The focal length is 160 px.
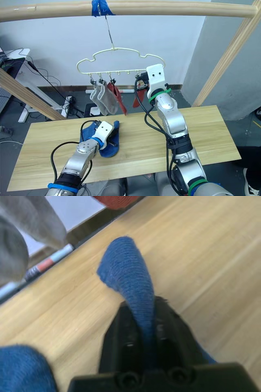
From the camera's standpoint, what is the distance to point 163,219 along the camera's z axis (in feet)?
0.56

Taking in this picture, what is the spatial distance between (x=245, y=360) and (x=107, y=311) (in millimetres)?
101

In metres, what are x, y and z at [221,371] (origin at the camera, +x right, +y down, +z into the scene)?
(0.028, 0.024, 0.050)

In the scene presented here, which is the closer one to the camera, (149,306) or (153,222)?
(149,306)

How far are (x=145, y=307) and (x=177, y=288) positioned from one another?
0.06 meters

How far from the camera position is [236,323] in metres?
0.12

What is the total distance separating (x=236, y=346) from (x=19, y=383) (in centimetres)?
13.8

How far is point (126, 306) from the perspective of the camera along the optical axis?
88mm

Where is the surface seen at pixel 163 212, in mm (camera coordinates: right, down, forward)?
(35, -87, 174)

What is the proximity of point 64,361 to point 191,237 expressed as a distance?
15.1 centimetres

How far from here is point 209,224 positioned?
0.521 feet

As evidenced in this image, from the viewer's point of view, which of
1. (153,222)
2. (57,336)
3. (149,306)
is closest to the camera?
(149,306)

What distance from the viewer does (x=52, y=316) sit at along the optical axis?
0.13m

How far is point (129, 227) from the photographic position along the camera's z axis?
170 mm

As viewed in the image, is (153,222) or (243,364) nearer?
(243,364)

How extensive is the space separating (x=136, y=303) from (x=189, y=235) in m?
0.11

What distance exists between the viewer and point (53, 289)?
0.461 ft

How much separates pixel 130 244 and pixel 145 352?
0.196ft

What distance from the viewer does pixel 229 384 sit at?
1.82 inches

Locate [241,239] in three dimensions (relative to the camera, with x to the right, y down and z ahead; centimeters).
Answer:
(10.2, -4.9, 14.7)

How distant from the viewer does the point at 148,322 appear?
0.08 metres

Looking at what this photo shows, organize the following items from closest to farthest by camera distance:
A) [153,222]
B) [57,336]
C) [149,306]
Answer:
1. [149,306]
2. [57,336]
3. [153,222]
